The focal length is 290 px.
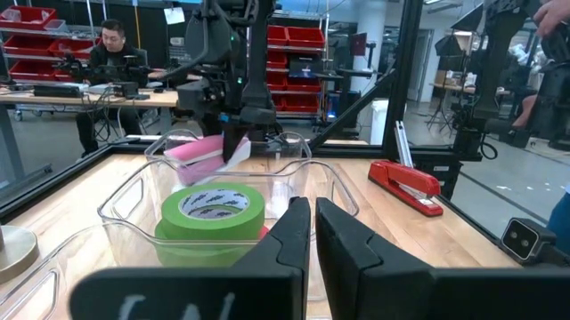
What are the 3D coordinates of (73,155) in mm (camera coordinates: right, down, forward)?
(-2237, -84, 2983)

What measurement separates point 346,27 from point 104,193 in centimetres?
389.4

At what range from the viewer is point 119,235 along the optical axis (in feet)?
0.847

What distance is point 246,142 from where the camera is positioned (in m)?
0.524

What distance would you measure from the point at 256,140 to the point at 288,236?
68.3 cm

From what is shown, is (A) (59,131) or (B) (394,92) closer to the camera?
(B) (394,92)

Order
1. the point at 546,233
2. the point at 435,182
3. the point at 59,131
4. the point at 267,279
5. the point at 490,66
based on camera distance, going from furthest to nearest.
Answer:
the point at 59,131 → the point at 490,66 → the point at 435,182 → the point at 546,233 → the point at 267,279

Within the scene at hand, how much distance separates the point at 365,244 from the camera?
68 millimetres

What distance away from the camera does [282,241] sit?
0.232 ft

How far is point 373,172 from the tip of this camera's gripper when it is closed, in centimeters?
55.4

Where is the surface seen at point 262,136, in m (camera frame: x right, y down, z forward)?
(-0.065, -0.069, 0.743)

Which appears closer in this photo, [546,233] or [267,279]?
[267,279]

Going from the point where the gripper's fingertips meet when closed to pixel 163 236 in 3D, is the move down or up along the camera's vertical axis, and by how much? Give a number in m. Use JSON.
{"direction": "down", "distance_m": 0.063}

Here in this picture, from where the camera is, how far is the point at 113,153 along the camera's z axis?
2.388 ft

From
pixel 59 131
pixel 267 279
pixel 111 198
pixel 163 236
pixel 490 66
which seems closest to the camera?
pixel 267 279

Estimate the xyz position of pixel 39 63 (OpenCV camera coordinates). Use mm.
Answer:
(-2598, -1046, 2990)

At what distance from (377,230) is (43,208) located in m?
0.540

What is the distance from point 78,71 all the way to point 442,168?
294.2cm

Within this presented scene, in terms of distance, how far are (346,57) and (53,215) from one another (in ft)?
12.638

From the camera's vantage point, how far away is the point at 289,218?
0.085m

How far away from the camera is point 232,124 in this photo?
0.456 m

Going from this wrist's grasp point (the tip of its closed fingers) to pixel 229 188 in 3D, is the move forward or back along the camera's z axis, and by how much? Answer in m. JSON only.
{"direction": "forward", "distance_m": 0.279}

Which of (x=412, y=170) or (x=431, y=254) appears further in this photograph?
(x=412, y=170)

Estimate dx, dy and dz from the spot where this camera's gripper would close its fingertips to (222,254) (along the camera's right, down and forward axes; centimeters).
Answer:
(-7.6, 7.4, 18.1)

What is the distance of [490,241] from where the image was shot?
17.16 inches

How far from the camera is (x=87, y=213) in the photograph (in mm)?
456

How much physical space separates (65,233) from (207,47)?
13.02 inches
